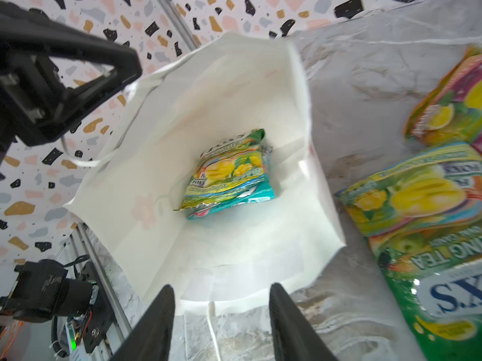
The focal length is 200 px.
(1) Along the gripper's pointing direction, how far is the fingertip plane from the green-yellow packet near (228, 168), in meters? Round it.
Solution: 0.20 meters.
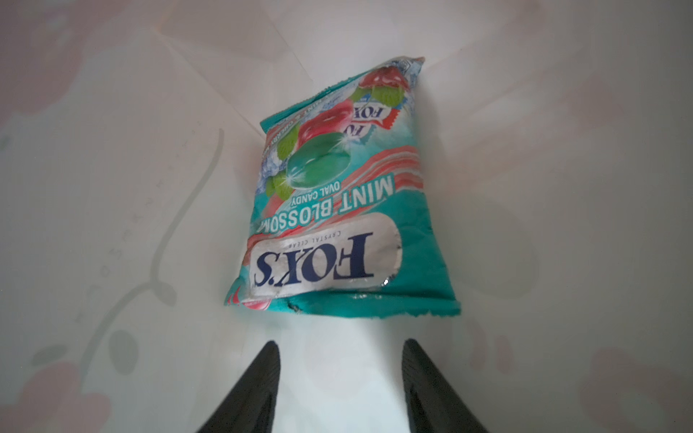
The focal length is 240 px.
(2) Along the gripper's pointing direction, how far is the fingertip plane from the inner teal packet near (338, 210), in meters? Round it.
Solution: 0.07 meters.
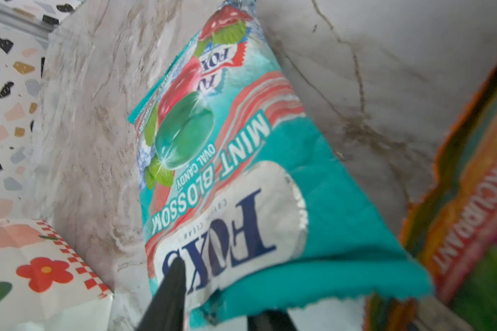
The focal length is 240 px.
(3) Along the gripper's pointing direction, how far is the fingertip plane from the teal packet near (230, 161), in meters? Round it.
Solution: 0.02 meters.
